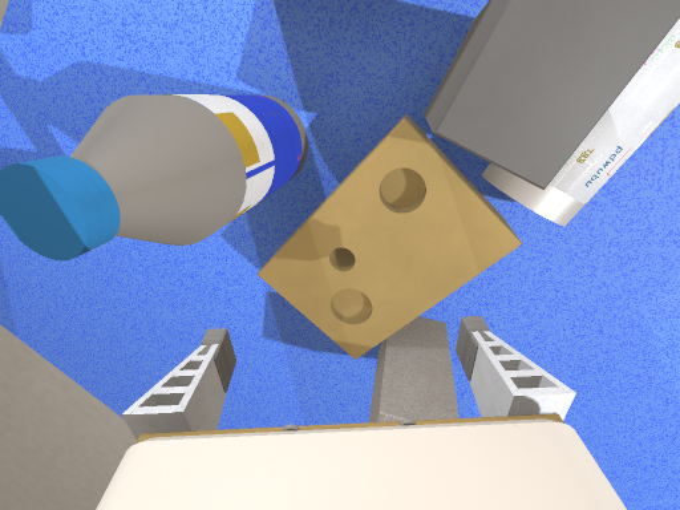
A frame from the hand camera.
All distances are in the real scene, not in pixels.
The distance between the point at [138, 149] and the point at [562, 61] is 5.4 inches.
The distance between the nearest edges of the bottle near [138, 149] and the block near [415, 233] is 1.1 inches.
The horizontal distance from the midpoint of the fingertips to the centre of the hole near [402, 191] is 1.9 inches.
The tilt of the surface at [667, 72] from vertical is 83°.
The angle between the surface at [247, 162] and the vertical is 0°.
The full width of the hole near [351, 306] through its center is 1.2 inches.
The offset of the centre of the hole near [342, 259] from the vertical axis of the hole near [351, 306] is 1.4 inches.
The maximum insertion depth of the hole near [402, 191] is 0.5 inches.
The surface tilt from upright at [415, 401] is 0°.
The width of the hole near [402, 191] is 1.1 inches.
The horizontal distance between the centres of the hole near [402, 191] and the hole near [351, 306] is 3.5 inches.
